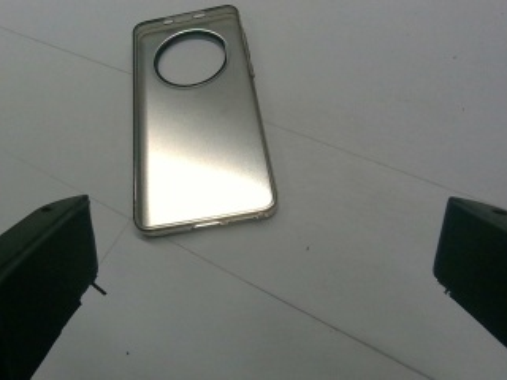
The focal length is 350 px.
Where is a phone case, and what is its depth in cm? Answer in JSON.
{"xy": [203, 171], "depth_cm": 20.7}
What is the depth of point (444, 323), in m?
0.156
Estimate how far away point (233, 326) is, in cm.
16.7
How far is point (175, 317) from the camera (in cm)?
17.2
